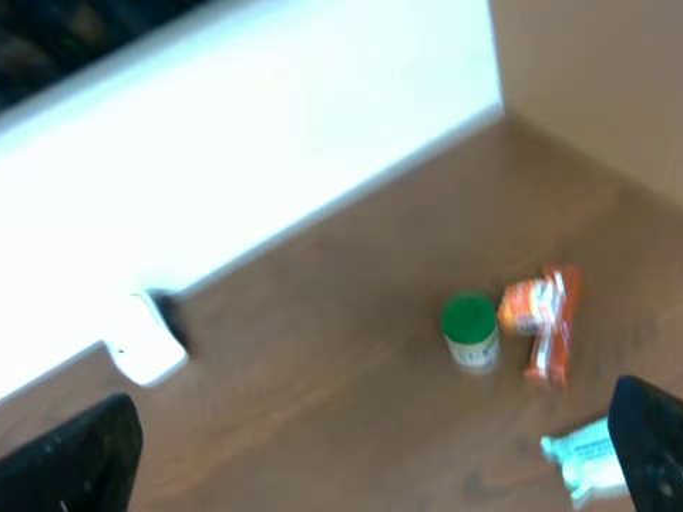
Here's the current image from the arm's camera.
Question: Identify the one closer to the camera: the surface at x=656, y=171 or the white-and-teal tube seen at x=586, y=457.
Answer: white-and-teal tube seen at x=586, y=457

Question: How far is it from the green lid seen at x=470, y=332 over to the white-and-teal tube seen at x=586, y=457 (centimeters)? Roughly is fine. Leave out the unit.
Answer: 18

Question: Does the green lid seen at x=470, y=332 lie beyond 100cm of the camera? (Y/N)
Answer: N.

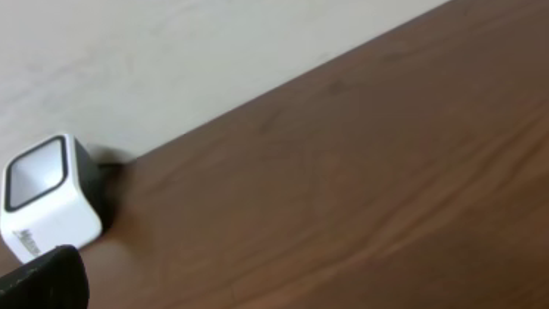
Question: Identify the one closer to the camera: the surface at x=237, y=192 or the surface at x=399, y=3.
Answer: surface at x=237, y=192

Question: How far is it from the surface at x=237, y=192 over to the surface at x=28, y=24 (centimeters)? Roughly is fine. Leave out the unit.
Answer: 31

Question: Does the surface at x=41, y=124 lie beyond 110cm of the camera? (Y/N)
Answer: N.

